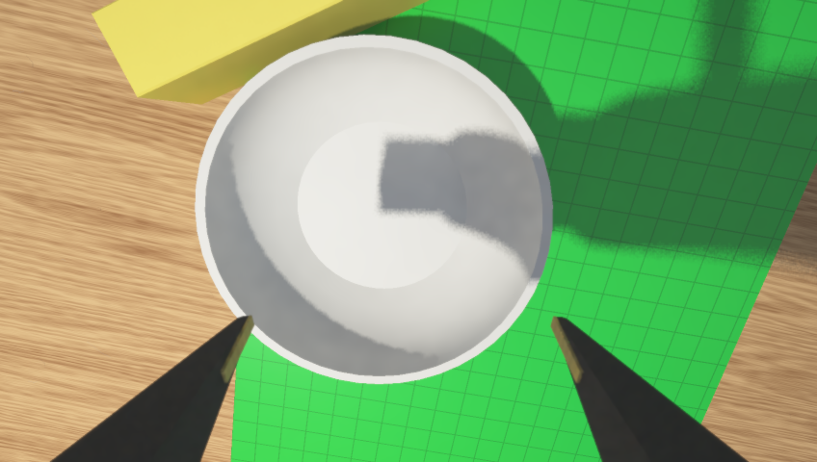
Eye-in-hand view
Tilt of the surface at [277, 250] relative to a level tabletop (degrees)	42
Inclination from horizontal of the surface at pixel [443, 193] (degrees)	0
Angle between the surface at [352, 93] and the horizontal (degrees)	42
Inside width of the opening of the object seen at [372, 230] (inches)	5.5
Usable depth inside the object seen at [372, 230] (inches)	1.6
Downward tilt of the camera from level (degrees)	75
